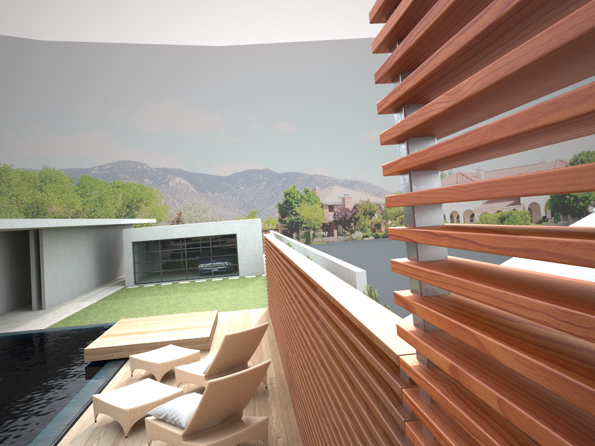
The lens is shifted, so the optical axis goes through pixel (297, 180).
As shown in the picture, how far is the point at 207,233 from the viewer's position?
25.6 metres

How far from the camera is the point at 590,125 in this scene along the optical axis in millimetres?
664

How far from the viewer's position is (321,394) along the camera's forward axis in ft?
10.1

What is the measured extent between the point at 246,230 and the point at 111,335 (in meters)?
16.7

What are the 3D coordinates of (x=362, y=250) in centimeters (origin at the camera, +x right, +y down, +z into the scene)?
(535, 579, 4205)

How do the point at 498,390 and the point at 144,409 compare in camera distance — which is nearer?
the point at 498,390

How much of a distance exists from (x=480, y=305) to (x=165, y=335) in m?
8.53

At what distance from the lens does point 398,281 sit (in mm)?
23040

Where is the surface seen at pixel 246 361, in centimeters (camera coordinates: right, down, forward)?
(-66, 234, 662)

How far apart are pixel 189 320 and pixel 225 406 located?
18.7 feet

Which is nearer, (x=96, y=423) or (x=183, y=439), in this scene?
(x=183, y=439)

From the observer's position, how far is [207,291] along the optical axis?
20.8 m

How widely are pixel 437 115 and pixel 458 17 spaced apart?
0.19 meters

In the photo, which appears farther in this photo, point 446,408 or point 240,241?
point 240,241

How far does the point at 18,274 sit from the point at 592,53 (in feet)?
75.2

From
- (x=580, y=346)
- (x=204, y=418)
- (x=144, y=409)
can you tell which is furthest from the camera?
(x=144, y=409)

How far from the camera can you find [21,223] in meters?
13.9

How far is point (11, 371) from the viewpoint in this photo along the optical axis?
8.20m

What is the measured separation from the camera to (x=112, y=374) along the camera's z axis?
298 inches

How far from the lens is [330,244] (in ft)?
173

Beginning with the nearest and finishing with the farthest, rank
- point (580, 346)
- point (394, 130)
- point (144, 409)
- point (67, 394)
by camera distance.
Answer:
point (580, 346) < point (394, 130) < point (144, 409) < point (67, 394)

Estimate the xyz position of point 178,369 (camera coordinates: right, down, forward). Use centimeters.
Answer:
(-152, 243, 656)

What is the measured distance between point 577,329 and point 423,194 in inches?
20.3
